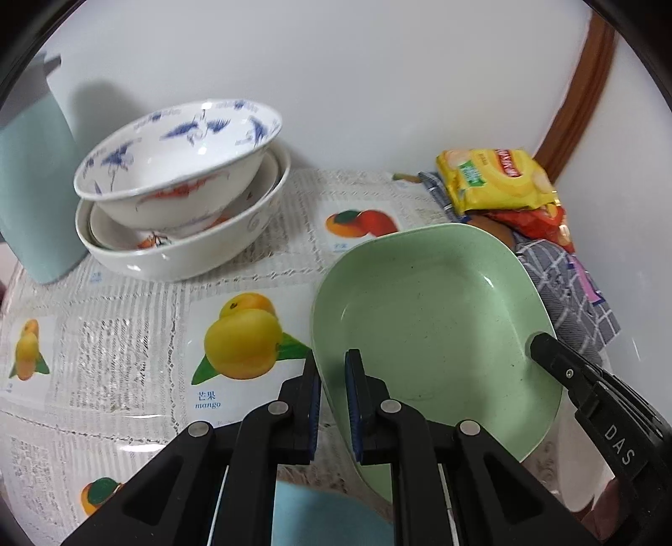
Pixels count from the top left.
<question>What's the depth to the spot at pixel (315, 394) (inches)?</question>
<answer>It's about 3.5 inches away.</answer>
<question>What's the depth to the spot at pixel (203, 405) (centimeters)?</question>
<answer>Maybe 14.0 centimeters.</answer>
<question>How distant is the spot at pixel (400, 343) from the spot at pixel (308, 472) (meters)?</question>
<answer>I'd say 0.099 meters.</answer>
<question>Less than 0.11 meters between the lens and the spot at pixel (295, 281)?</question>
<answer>no</answer>
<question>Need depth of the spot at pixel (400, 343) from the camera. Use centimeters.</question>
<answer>Its depth is about 14.3 centimeters.</answer>
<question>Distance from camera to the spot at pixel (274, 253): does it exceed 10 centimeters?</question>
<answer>yes</answer>
